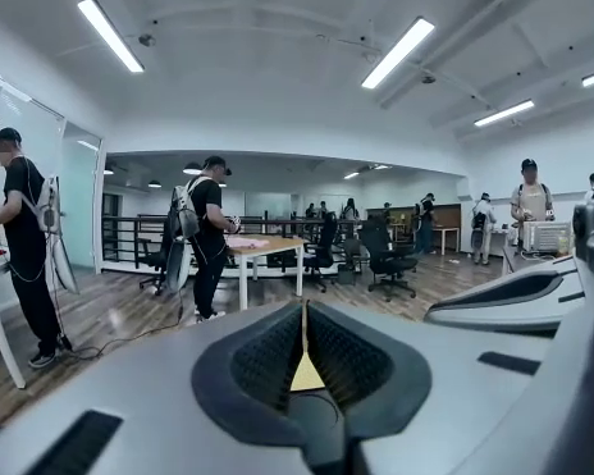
(1) From where this photo was taken, how far away is the surface at (341,30), in m?
Solution: 1.80
(2) From where this photo was taken, how far away is the surface at (199,247), in m?
Solution: 1.64
(3) From where this photo was taken, how far away is the surface at (452,275), in m?
Solution: 3.05
(4) From where this photo was taken, how far away is the surface at (273,295), in m?
Solution: 2.67
(5) From where this photo was taken, how far away is the surface at (179,298), in m?
Solution: 2.31
(6) From where this photo was taken, how far away is the surface at (446,109), in m?
Solution: 3.20
